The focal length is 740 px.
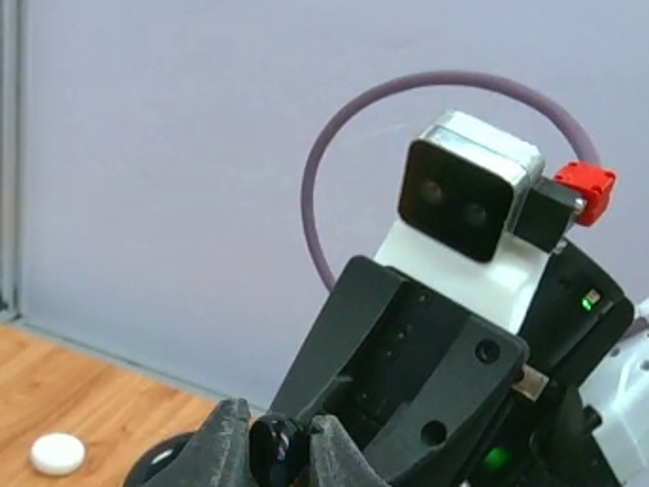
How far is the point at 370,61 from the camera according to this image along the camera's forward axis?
75.8cm

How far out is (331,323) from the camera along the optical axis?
0.827 feet

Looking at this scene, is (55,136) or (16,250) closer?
(55,136)

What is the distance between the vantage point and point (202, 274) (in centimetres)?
88.4

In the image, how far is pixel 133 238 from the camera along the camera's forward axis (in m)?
0.90

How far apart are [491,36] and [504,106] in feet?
0.21

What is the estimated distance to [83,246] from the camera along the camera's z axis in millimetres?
924

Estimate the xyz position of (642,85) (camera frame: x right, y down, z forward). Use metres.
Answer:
(0.282, -0.138, 0.692)

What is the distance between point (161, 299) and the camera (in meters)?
0.91

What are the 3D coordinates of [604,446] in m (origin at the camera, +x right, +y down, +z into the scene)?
(0.136, 0.099, 0.357)

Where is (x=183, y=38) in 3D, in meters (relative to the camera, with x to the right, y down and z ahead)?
(-0.152, -0.217, 0.812)

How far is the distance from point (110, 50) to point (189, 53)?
99mm

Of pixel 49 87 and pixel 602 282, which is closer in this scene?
pixel 602 282

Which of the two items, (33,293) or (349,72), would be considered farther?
(33,293)

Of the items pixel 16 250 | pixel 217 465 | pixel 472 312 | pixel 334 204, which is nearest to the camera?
pixel 217 465

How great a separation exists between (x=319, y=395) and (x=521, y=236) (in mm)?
93

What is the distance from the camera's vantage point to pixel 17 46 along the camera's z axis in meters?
0.87

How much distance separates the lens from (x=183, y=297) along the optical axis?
900 mm

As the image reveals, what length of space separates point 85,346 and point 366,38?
0.52 metres

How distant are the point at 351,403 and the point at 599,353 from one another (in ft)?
0.47

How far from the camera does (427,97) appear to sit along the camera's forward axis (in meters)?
0.75

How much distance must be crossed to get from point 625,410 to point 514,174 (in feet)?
0.57

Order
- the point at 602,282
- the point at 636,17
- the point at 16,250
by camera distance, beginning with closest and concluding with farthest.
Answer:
1. the point at 602,282
2. the point at 636,17
3. the point at 16,250
